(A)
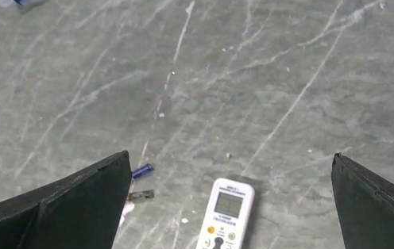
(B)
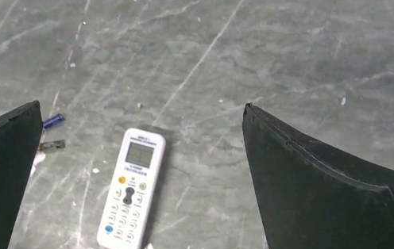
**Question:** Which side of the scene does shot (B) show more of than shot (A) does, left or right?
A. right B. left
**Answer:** A.

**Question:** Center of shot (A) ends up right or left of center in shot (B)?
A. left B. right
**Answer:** A.

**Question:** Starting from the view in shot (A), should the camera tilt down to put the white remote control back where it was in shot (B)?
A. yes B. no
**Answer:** A.

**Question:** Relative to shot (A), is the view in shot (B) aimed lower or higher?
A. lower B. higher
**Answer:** A.

